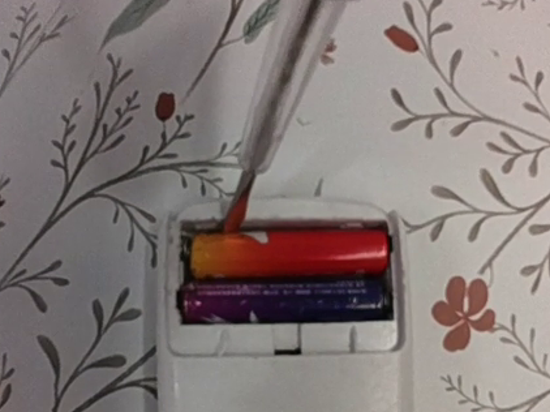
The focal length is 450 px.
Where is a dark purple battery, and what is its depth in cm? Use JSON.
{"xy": [355, 299], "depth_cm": 9.1}
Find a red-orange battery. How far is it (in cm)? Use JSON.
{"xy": [269, 253], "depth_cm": 9.1}
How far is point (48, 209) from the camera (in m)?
0.103
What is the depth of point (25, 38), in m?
0.109
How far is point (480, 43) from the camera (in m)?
0.118
